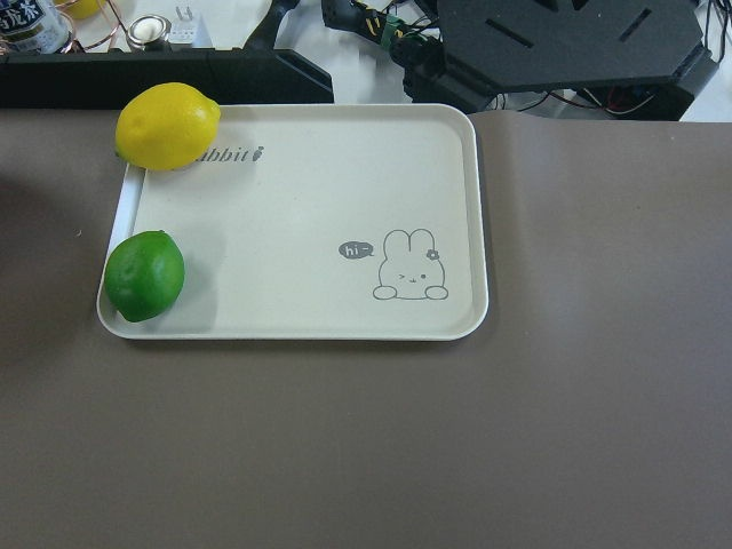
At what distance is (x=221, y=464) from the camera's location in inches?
15.02

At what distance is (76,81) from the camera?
491 mm

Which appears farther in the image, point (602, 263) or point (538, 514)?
point (602, 263)

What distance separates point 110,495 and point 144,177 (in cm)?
26.5

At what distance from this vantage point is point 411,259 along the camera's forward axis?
43.7cm

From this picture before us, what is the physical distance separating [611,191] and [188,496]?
1.358 feet

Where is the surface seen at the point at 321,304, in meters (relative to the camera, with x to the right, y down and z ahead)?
(-0.036, 0.022, 0.425)

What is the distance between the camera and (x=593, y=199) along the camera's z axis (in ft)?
1.490

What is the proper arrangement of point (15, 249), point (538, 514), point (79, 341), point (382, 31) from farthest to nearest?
point (382, 31) → point (15, 249) → point (79, 341) → point (538, 514)

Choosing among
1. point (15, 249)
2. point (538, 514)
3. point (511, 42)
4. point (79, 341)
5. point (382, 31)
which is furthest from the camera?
point (382, 31)

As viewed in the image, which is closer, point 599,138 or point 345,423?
point 345,423

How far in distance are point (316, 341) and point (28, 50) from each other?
1.377ft

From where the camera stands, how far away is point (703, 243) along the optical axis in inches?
17.15

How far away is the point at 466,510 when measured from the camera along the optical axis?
0.365 meters

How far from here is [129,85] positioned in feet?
1.627

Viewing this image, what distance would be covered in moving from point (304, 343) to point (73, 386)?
0.179 meters

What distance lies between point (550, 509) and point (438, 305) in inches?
6.43

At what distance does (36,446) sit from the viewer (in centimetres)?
39.0

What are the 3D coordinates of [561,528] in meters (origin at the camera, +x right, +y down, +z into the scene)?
(0.131, 0.170, 0.359)

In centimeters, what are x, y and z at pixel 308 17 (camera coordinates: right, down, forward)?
(-7.5, -33.6, 68.6)

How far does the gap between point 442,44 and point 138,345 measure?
0.401 metres

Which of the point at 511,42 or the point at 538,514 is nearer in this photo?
the point at 538,514

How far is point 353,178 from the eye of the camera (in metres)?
0.468
